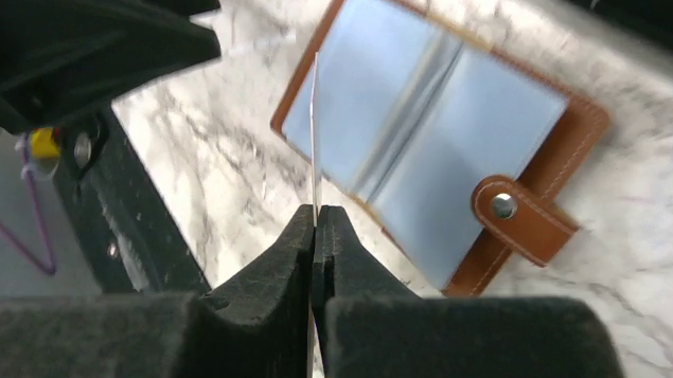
Operator: If I poke the wallet on its right side, will it slide toward the centre of the photo?
Robot: Yes.
Operator: Which half of a non-mirrored copy of this photo contains the wallet, left or right?
Robot: Right.
